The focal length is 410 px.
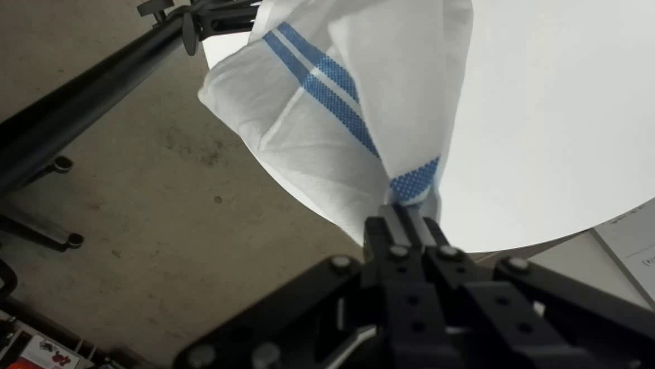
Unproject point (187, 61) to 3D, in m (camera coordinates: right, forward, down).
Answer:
(-0.464, 1.357, -0.410)

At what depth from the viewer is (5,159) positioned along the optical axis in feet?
0.679

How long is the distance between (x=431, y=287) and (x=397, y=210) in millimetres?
61

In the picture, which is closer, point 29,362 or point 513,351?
point 513,351

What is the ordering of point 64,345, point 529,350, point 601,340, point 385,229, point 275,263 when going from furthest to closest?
point 64,345
point 275,263
point 385,229
point 601,340
point 529,350

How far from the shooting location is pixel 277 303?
0.340ft

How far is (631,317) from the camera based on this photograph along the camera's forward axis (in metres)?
0.101

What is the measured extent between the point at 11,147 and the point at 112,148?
148.8 centimetres

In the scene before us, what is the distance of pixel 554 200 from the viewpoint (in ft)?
2.590

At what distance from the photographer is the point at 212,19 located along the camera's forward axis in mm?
368

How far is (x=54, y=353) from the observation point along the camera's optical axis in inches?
86.38

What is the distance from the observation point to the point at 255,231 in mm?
1808

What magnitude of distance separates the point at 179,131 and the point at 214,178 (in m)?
0.233

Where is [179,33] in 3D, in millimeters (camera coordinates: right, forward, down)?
(-134, 370, -137)

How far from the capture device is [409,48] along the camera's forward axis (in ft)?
0.590

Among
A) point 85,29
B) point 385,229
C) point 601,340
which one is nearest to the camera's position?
point 601,340

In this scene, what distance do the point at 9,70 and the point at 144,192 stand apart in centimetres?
60.3

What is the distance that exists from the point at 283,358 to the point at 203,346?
0.018 metres

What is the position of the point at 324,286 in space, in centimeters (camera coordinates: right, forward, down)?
(-0.1, 11.1, 2.8)

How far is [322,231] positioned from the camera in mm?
1797

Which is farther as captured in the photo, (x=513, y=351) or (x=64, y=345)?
(x=64, y=345)

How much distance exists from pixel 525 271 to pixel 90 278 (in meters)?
2.300

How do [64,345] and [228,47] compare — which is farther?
[64,345]
